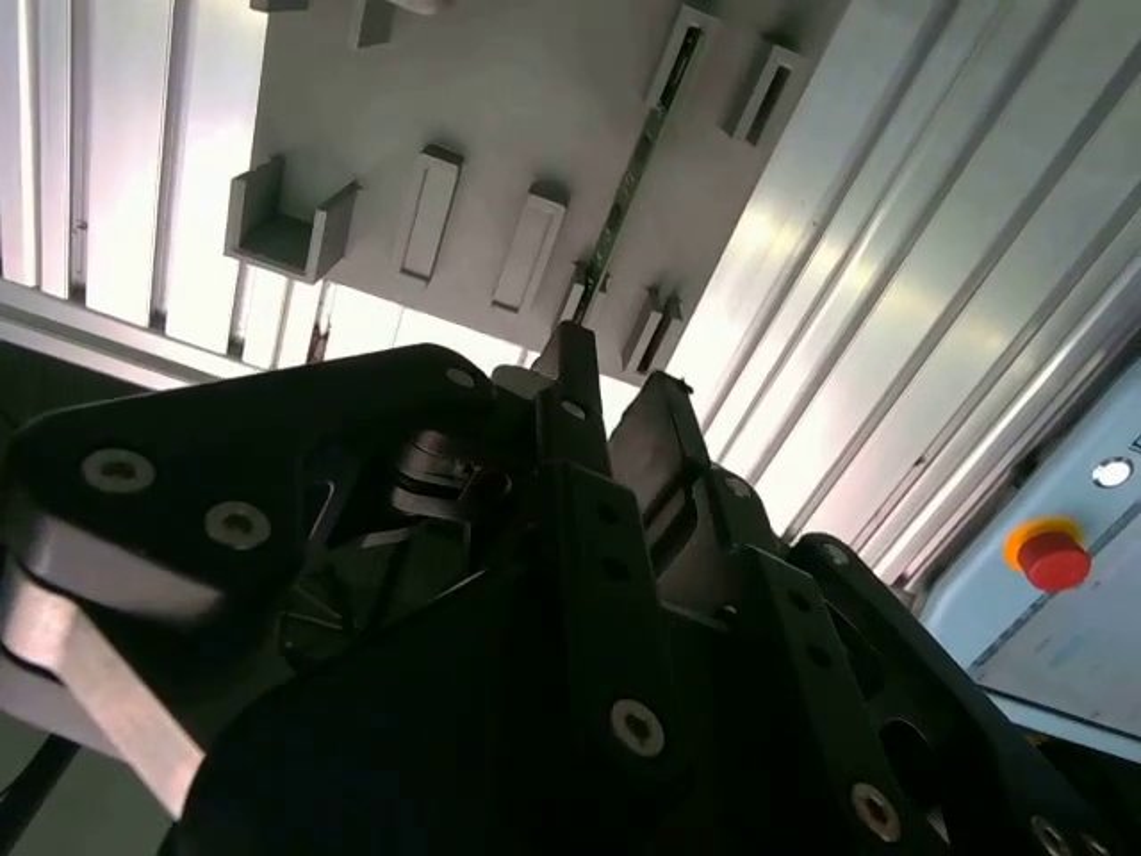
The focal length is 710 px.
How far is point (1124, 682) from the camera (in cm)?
41.2
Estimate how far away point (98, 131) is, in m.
0.306
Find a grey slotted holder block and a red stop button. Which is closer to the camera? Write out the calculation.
Grey slotted holder block: at (271, 239), depth ≈ 29.7 cm
Red stop button: at (1056, 562), depth ≈ 33.8 cm
Compare the depths: 29.7 < 33.8
Answer: grey slotted holder block
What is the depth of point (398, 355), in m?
0.111
